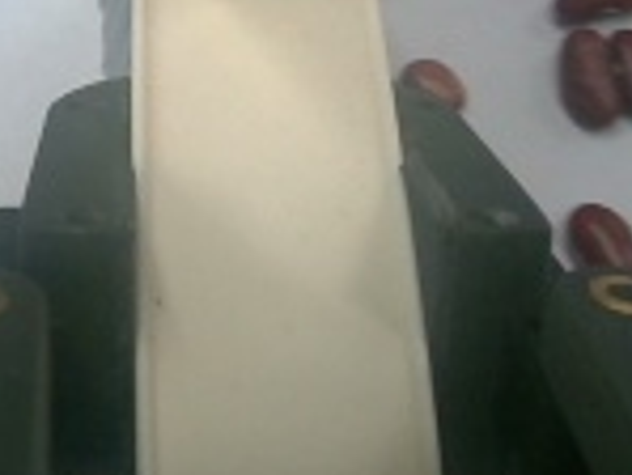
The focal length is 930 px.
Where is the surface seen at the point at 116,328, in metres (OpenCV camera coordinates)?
(-0.017, 0.008, 0.079)

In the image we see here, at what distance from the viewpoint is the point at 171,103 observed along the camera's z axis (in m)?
0.089

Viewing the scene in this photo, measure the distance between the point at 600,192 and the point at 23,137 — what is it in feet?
0.383

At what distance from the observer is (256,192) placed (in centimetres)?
8.7

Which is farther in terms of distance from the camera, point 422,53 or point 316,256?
point 422,53

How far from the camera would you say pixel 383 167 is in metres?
0.089

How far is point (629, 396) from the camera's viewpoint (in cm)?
6.6

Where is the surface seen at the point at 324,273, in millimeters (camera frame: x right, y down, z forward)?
(0, 3, 84)

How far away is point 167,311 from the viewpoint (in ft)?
0.265

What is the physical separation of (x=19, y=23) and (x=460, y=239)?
15.9 cm

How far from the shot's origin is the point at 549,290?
8.2cm

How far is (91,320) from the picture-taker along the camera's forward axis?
0.078 metres

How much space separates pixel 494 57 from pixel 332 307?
4.01 inches

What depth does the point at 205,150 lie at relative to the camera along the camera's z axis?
0.288 ft

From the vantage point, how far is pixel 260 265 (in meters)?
0.084

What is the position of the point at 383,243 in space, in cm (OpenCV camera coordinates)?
(0.6, 0.0, 8.6)

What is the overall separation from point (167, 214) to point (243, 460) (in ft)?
0.076

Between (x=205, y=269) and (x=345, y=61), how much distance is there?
1.04 inches

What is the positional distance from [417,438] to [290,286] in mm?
17

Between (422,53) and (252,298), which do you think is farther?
(422,53)

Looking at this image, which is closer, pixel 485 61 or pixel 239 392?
pixel 239 392
